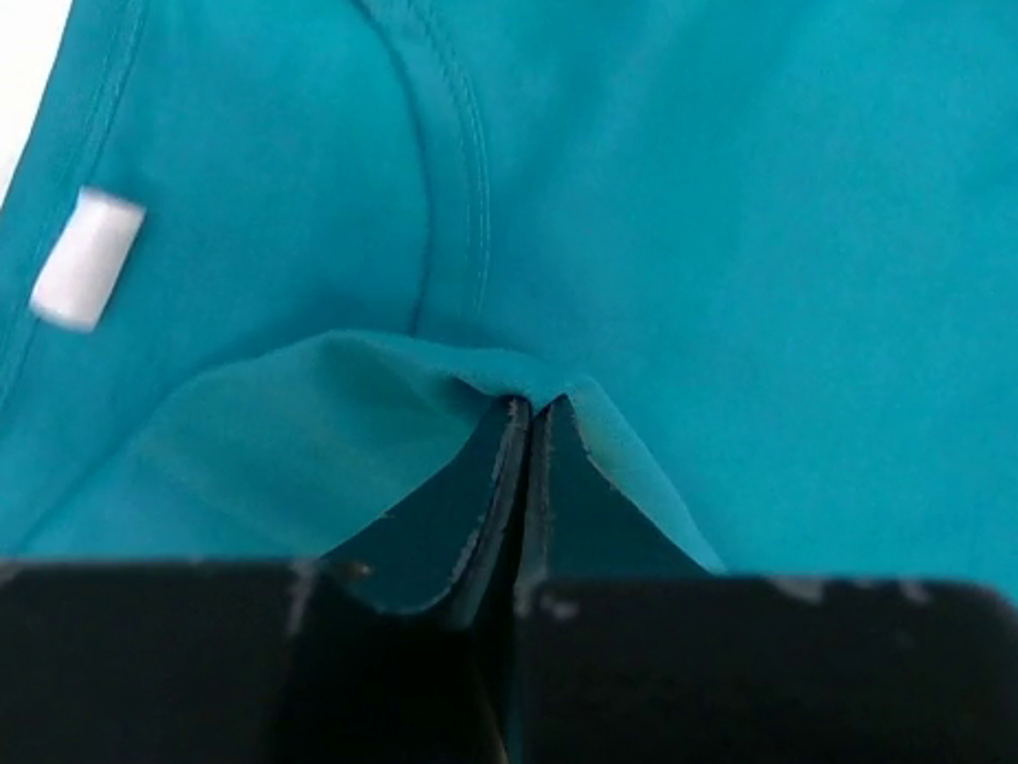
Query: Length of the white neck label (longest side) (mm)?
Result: 29 millimeters.
